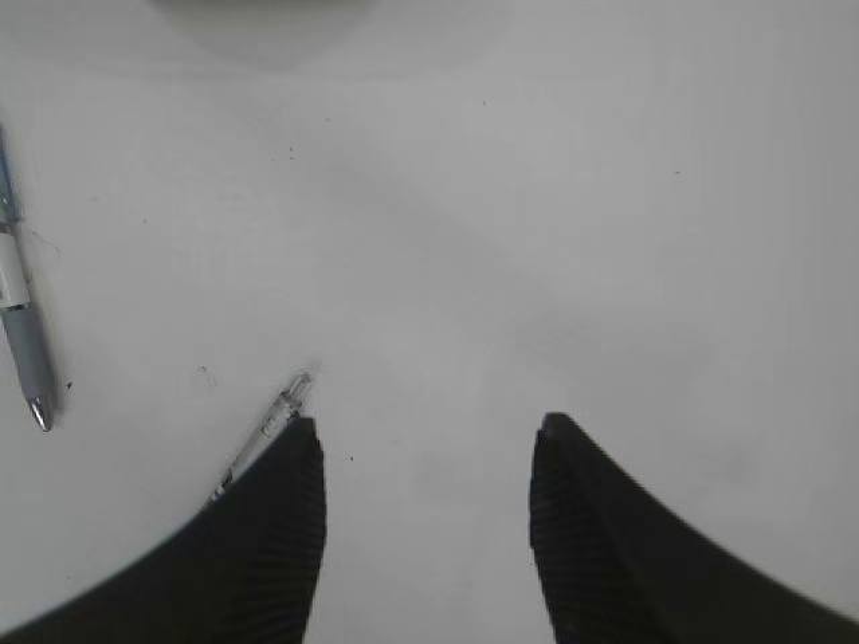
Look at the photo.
- How far does the hand have to reach forward to get level with the blue-grey pen at column 24, row 336 (mm)? Just the number.
= 152
- How far does the hand have to reach forward to get level with the grey pen at column 290, row 405 (mm)? Just the number.
= 156
- Right or left: which way to slide the gripper toward the grey pen at column 290, row 405?
= left
- Horizontally speaking, is the blue-grey pen at column 24, row 336 right of the tool tip? Write 1 for yes and 0 for no.
= 0
